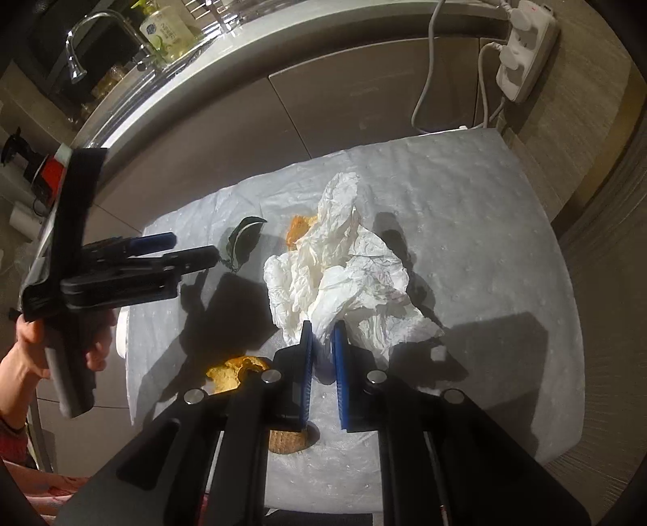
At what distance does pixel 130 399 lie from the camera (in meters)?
0.255

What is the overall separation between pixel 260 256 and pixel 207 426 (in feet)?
0.680

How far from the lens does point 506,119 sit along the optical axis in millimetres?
273

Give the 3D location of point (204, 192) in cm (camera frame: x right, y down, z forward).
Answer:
(-22.2, -13.7, 41.5)

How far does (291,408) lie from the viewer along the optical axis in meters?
0.068

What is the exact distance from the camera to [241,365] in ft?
0.646

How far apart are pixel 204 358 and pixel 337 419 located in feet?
0.499

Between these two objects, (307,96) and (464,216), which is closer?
(464,216)

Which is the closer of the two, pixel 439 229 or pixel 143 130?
pixel 439 229

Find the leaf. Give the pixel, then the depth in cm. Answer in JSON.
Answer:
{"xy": [245, 237], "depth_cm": 27.0}

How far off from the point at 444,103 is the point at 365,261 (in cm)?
32.4

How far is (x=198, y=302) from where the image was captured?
0.857ft

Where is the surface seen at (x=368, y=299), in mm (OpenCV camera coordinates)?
(24, 18, 129)

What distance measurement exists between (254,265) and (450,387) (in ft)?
0.708

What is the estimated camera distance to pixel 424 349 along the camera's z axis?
176mm

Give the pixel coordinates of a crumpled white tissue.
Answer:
(344, 267)

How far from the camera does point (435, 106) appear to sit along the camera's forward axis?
289 mm

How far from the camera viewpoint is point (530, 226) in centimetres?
17.5

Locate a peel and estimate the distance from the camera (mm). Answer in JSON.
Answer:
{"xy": [237, 372], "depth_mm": 200}

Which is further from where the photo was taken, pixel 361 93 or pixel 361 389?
pixel 361 93
